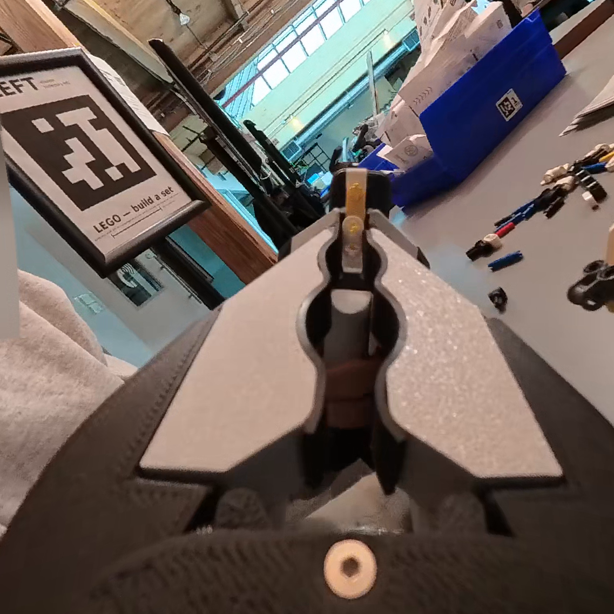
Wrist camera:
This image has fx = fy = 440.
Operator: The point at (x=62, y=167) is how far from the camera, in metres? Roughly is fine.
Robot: Looks like 0.61 m.
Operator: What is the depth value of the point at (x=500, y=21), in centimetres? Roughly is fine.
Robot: Close to 56 cm.
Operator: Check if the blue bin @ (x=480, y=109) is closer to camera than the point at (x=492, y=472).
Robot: no
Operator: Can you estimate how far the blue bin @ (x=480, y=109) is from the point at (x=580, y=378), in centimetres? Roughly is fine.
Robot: It's about 49 cm.
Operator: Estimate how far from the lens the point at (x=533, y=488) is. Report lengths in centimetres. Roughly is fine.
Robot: Approximately 6 cm.
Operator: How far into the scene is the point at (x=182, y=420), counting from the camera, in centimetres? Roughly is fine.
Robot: 8 cm, roughly.
